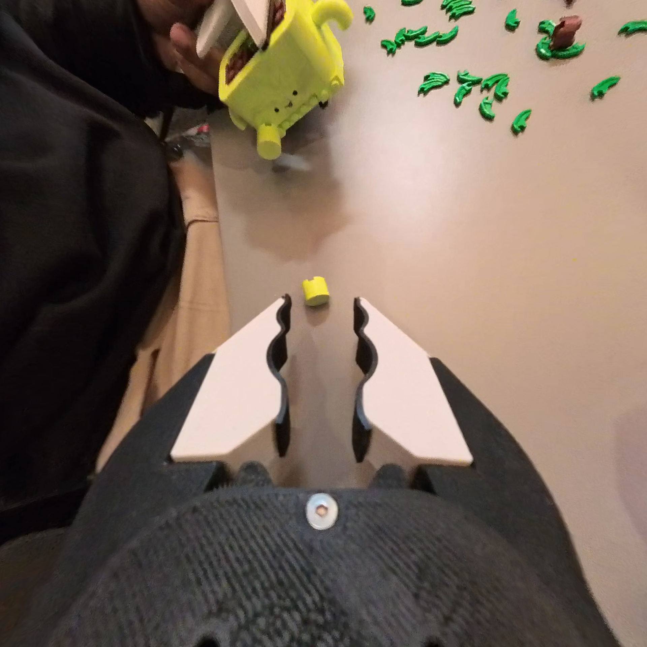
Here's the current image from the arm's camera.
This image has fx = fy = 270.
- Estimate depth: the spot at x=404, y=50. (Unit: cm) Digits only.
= 22.2
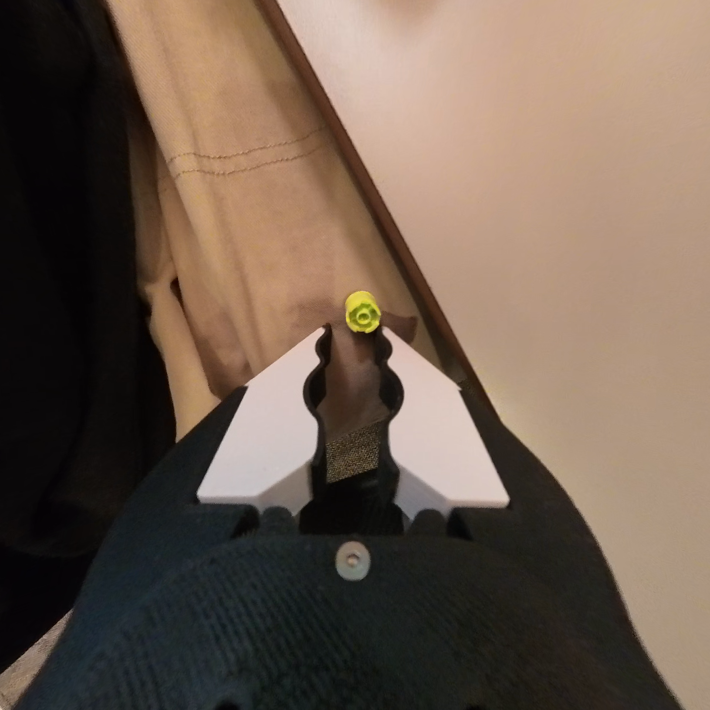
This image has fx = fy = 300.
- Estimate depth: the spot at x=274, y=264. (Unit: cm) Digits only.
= 12.7
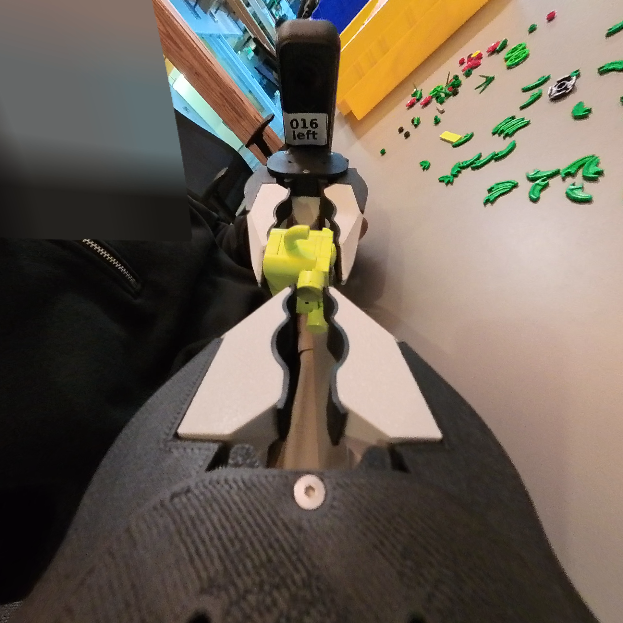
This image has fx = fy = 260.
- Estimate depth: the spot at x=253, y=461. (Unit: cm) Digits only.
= 5.8
